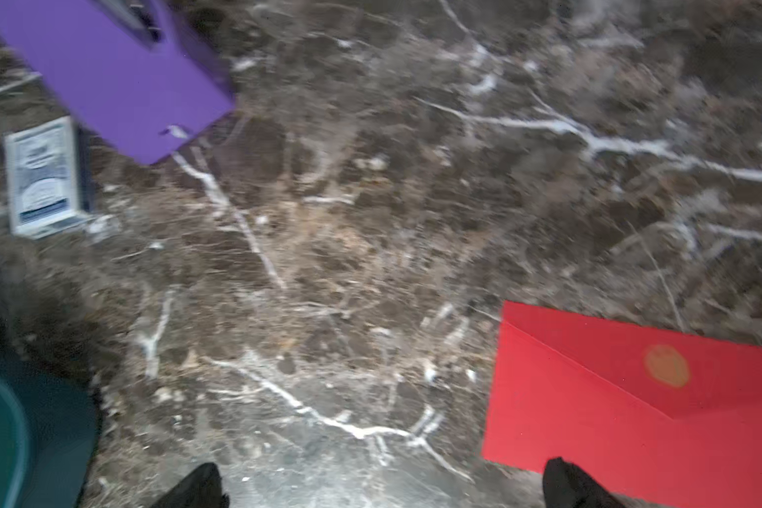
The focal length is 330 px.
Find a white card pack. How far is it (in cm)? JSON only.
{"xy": [48, 199], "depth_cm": 29.8}
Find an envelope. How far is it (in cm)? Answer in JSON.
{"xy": [700, 424], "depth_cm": 23.0}
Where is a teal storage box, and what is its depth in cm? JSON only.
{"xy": [2, 422], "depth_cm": 26.4}
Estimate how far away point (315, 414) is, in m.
0.265
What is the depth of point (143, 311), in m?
0.294
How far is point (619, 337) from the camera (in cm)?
24.3
